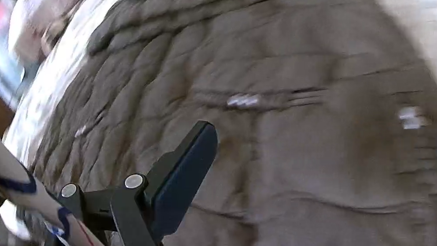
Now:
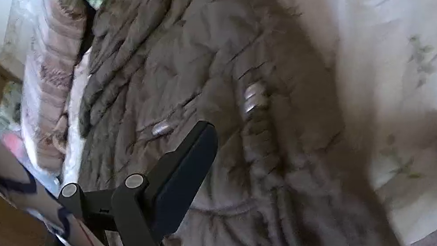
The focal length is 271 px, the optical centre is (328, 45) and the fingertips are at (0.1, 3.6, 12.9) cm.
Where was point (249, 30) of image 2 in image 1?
[395, 55]
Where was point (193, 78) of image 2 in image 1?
[314, 70]
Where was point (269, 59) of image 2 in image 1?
[423, 90]
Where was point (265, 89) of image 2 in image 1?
[425, 113]
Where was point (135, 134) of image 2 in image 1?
[188, 90]
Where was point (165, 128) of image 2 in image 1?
[251, 103]
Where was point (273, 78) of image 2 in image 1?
[428, 107]
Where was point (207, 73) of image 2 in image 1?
[331, 73]
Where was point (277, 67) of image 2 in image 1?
[430, 100]
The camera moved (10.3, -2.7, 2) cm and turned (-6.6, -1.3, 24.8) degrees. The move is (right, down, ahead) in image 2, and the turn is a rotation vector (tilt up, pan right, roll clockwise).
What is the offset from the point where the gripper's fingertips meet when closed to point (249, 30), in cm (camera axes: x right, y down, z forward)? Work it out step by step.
In image 1: (395, 55)
Lens distortion: small
Corrected for the turn = (395, 55) rotated by (6.6, 1.3, -24.8) degrees = (393, -6)
Parallax in x = 393 − 249 = 144 px
Pixels from centre = 393 − 328 = 65 px
Depth = (focal length × move right − pixels from centre × move ahead) ÷ parallax = (271 × 10.3 − 65 × 2) ÷ 144 = (2791.3 − 130) ÷ 144 = 2661.3 ÷ 144 = 18.5 cm
Right of the camera ≈ -5.6 cm
Down from the camera ≈ -1.1 cm
From the fingertips = (right, down, depth) − fingertips = (-5.6, -1.1, 18.5) − (0.1, 3.6, 12.9) = (-5.7, -4.7, 5.6) cm
Between the fingers? no
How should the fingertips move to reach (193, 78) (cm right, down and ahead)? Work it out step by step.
In image 1: (314, 70)
Lens distortion: too large to triangulate
Estimated depth ≈ 19.2 cm
Right of the camera ≈ -10.6 cm
Down from the camera ≈ 2.6 cm
From the fingertips = (right, down, depth) − fingertips = (-10.6, 2.6, 19.2) − (0.1, 3.6, 12.9) = (-10.7, -1.0, 6.3) cm
Between the fingers? no
